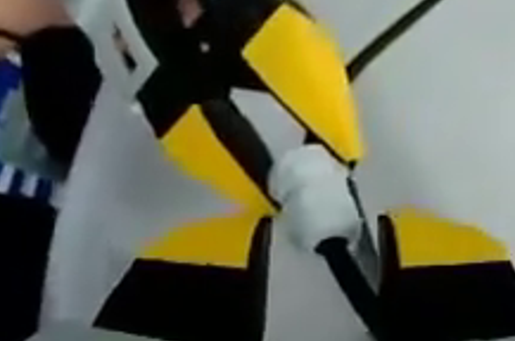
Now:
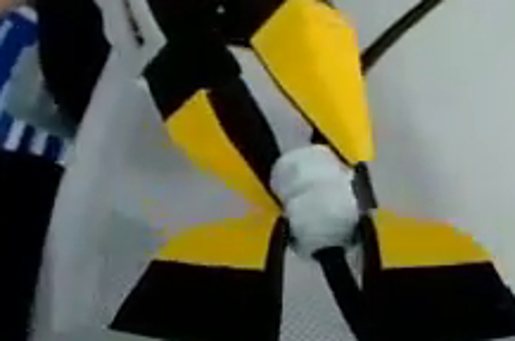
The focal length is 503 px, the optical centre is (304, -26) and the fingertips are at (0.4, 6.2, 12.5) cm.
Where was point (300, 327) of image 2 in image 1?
[285, 326]
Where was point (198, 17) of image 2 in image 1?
[188, 40]
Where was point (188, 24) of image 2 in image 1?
[179, 46]
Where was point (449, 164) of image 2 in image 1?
[432, 172]
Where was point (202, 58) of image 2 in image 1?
[195, 74]
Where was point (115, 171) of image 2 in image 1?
[107, 209]
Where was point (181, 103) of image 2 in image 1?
[176, 119]
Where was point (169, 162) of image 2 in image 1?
[159, 197]
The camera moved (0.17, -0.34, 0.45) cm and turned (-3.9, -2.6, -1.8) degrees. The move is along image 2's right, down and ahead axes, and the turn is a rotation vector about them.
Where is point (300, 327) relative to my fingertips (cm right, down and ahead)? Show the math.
In image 1: (285, 326)
Lens distortion: too large to triangulate
Depth ≈ 22.0 cm
Right of the camera ≈ -0.3 cm
Down from the camera ≈ 18.9 cm
From the fingertips = (right, down, depth) − fingertips = (-0.3, 18.9, 22.0) − (0.4, 6.2, 12.5) = (-0.7, 12.7, 9.5) cm
Between the fingers? no
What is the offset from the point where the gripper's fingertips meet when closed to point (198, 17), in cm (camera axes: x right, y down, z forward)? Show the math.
In image 1: (188, 40)
Lens distortion: too large to triangulate
Depth ≈ 17.2 cm
Right of the camera = (x − centre x) × depth / focal length = (198 − 304) × 17.2 / 503 = -3.6 cm
Down from the camera = (y − centre y) × depth / focal length = (17 − (-26)) × 17.2 / 503 = 1.5 cm
From the fingertips = (right, down, depth) − fingertips = (-3.6, 1.5, 17.2) − (0.4, 6.2, 12.5) = (-4.0, -4.7, 4.7) cm
Between the fingers? no
